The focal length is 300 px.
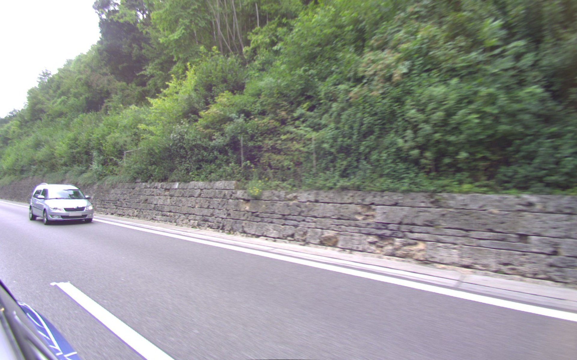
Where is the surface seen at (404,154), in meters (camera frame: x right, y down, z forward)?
(2.71, -0.53, 6.71)

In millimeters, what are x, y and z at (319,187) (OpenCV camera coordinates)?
(916, 227, 7702)

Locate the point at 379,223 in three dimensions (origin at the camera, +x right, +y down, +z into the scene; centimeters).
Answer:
(203, 93, 638)

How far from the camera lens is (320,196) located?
7.55 metres

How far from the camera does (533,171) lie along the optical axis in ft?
16.9

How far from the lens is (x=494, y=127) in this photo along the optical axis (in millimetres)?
5457

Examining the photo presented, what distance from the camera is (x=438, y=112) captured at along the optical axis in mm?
5986

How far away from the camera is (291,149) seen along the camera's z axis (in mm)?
10068

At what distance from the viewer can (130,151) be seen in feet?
54.3

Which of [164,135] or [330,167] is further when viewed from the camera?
[164,135]

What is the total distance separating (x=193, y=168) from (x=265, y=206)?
15.3 ft

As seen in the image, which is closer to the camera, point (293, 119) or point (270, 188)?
point (270, 188)

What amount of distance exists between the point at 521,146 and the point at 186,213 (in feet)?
33.1

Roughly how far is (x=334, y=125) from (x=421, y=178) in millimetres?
2626

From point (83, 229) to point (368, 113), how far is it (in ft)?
32.9

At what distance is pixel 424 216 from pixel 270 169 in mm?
5017

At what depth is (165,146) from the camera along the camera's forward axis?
1332 centimetres

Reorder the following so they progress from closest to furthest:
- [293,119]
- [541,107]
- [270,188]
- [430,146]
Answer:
[541,107]
[430,146]
[270,188]
[293,119]

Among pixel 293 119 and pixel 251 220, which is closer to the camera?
pixel 251 220

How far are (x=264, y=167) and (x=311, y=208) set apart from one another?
9.76 feet

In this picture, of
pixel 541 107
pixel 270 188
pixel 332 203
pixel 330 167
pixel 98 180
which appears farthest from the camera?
pixel 98 180

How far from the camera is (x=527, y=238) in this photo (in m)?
4.80

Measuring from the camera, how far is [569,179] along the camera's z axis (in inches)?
188
